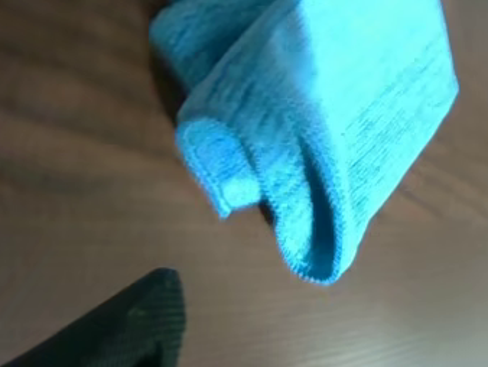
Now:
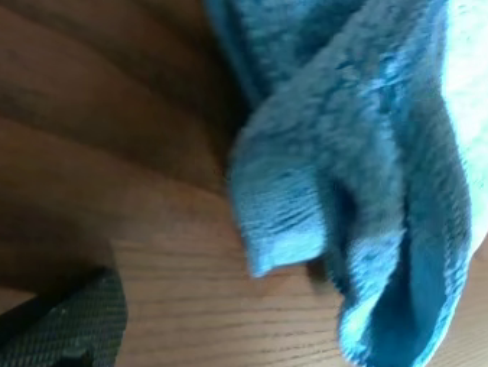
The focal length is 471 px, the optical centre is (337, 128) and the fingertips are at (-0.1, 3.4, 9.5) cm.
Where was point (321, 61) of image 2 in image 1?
[222, 68]
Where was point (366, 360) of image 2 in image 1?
[308, 272]
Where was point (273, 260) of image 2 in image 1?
[228, 202]
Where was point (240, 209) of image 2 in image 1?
[191, 165]
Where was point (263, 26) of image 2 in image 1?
[186, 50]
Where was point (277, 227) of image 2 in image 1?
[222, 176]
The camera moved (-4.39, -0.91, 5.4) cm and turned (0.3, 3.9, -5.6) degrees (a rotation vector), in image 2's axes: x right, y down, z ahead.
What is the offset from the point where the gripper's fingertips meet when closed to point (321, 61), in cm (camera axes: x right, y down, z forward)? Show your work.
Match in image 1: (222, 68)
Lens distortion: small
Corrected for the turn = (222, 68) rotated by (-0.3, -3.9, 5.6) degrees = (194, 57)
Disparity in x = 194 − 321 = -127 px
Pixels from centre = 194 − 337 = -143 px
Depth = (focal length × move right − pixels from centre × move ahead) ÷ disparity = (471 × (-4.39) − (-143) × 5.4) ÷ (-127) = (-2067.69 − (-772.2)) ÷ (-127) = -1295.49 ÷ (-127) = 10.2 cm
Right of the camera = (x − centre x) × depth ÷ focal length = (321 − 337) × 10.2 ÷ 471 = -0.3 cm
Down from the camera = (y − centre y) × depth ÷ focal length = (61 − 128) × 10.2 ÷ 471 = -1.5 cm
From the fingertips = (right, down, depth) − fingertips = (-0.3, -1.5, 10.2) − (-0.1, 3.4, 9.5) = (-0.2, -4.9, 0.7) cm
Would the fingertips close on that exact spot? no
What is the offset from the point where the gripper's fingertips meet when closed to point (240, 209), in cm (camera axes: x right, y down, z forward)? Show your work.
Match in image 1: (191, 165)
Lens distortion: small
Corrected for the turn = (191, 165) rotated by (-0.3, -3.9, 5.6) degrees = (152, 152)
Disparity in x = 152 − 240 = -88 px
Pixels from centre = 152 − 337 = -185 px
Depth = (focal length × move right − pixels from centre × move ahead) ÷ disparity = (471 × (-4.39) − (-185) × 5.4) ÷ (-88) = (-2067.69 − (-999)) ÷ (-88) = -1068.69 ÷ (-88) = 12.1 cm
Right of the camera = (x − centre x) × depth ÷ focal length = (240 − 337) × 12.1 ÷ 471 = -2.5 cm
Down from the camera = (y − centre y) × depth ÷ focal length = (209 − 128) × 12.1 ÷ 471 = 2.1 cm
From the fingertips = (right, down, depth) − fingertips = (-2.5, 2.1, 12.1) − (-0.1, 3.4, 9.5) = (-2.4, -1.3, 2.6) cm
Would the fingertips close on that exact spot? no
